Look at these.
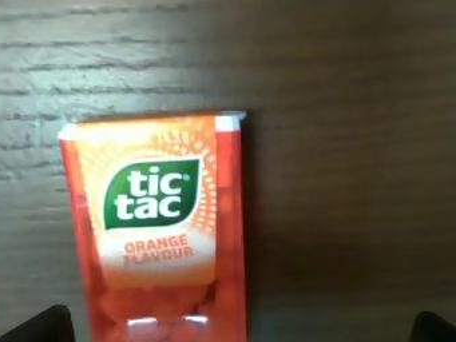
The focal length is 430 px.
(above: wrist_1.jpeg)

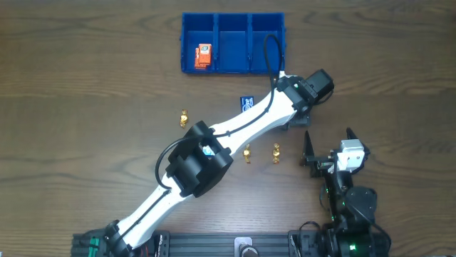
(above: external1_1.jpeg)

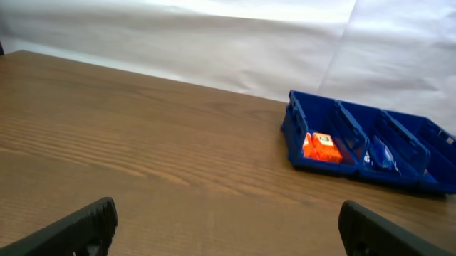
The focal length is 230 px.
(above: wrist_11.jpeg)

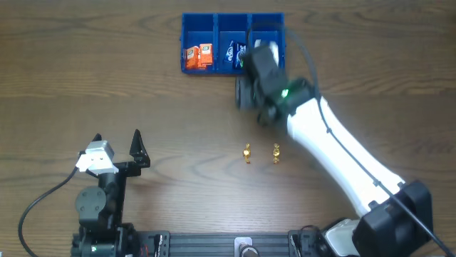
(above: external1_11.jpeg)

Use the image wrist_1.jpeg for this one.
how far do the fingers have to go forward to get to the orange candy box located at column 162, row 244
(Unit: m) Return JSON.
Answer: {"value_m": 0.009}
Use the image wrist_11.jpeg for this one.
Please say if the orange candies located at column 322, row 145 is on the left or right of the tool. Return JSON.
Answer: {"value": "right"}
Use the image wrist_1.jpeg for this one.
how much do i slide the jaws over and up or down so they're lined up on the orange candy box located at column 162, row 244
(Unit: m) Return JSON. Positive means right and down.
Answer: {"right_m": -0.017, "down_m": -0.018}
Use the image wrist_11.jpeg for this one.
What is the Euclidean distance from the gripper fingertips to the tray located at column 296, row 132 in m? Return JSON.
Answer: {"value_m": 0.330}
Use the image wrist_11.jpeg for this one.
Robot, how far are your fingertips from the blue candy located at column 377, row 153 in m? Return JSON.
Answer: {"value_m": 0.405}
